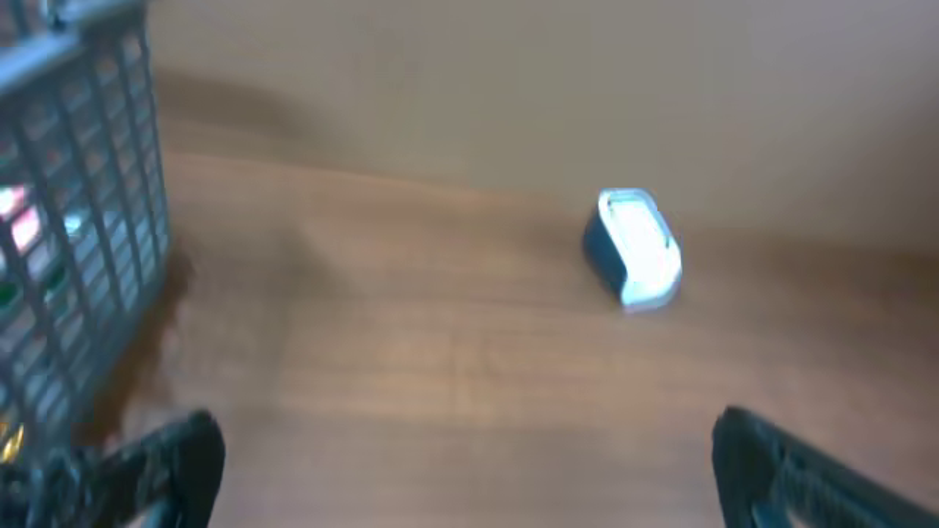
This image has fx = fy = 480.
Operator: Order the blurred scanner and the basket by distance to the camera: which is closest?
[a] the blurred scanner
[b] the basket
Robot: [b] the basket
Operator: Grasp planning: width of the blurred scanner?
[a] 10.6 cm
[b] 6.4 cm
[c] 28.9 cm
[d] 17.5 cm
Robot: [a] 10.6 cm
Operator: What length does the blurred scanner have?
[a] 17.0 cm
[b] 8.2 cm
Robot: [a] 17.0 cm
